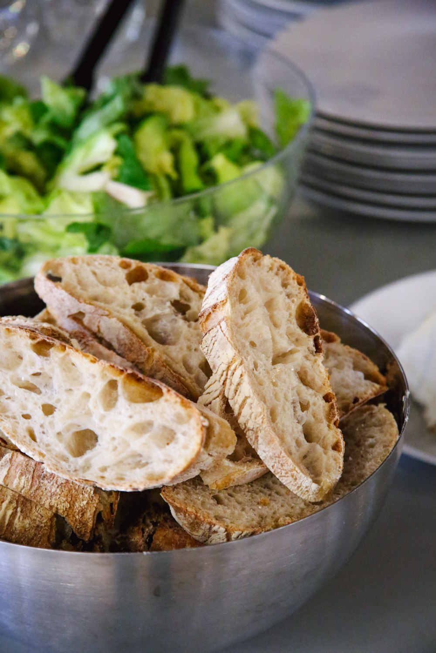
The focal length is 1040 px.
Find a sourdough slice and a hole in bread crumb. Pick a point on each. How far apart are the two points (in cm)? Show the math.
Sourdough slice: pixel (274, 369), depth ≈ 55.1 cm
Hole in bread crumb: pixel (140, 390), depth ≈ 50.0 cm
Offset across the image ≈ 6.8 cm
Depth offset = 55.1 - 50.0 = 5.1 cm
Distance = sqrt(offset across the image^2 + depth offset^2) = sqrt(6.8^2 + 5.1^2) = 8.5 cm
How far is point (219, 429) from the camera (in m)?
0.498
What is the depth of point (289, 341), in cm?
56.6
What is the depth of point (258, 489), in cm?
54.2
